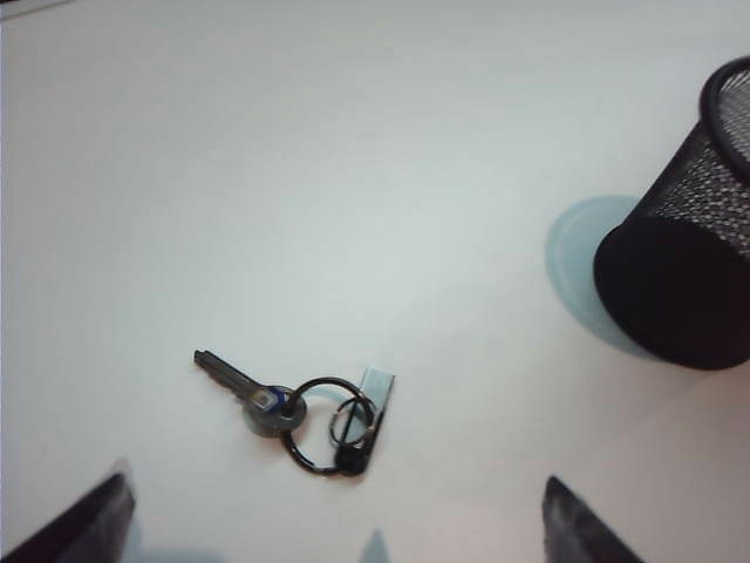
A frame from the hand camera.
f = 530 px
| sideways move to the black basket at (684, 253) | 12.5 centimetres to the right |
